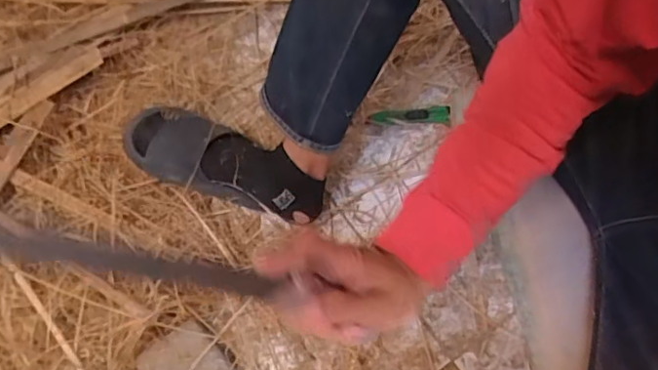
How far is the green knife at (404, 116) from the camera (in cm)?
92.7
